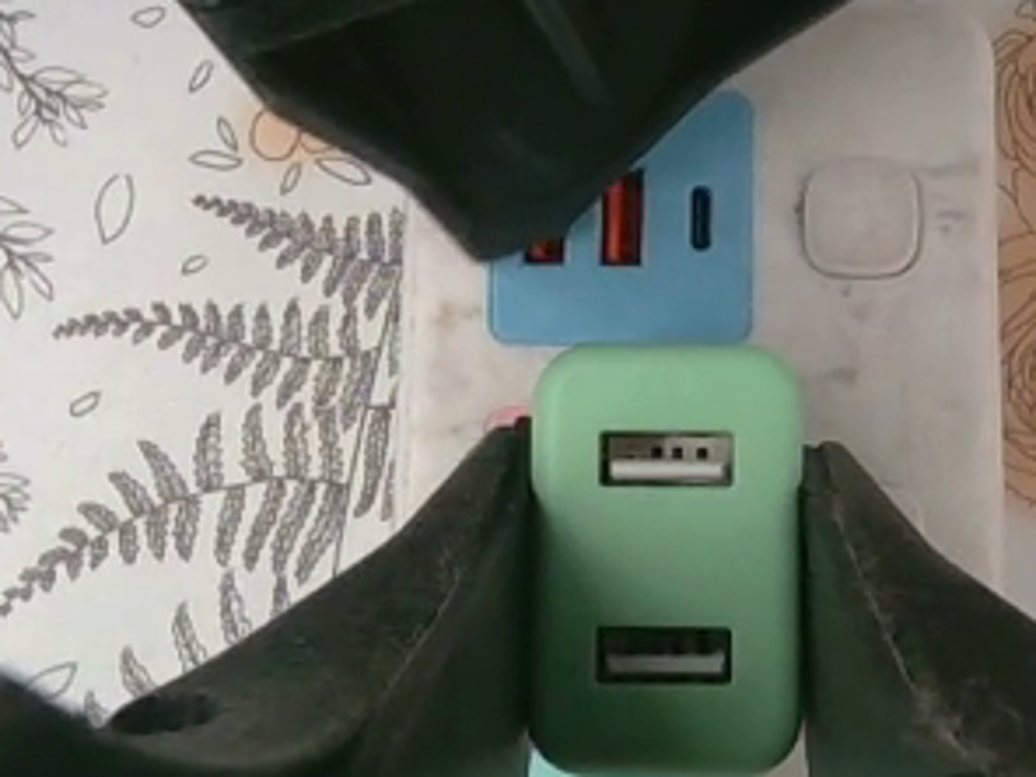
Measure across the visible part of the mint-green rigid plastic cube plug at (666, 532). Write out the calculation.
Actual size ≈ 3.8 cm
Edges: (664, 772), (669, 348)
Apparent size = √((669 − 664)² + (772 − 348)²) = 424 px
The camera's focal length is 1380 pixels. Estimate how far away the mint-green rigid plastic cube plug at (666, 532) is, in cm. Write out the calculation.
Distance = focal length × actual size ÷ apparent size = 1380 × 3.8 ÷ 424 = 12.4 cm
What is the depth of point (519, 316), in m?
0.177
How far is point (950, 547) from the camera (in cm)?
17.4
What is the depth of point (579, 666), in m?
0.124
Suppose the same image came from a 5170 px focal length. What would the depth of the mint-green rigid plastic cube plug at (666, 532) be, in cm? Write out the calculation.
Distance = focal length × actual size ÷ apparent size = 5170 × 3.8 ÷ 424 = 46.3 cm
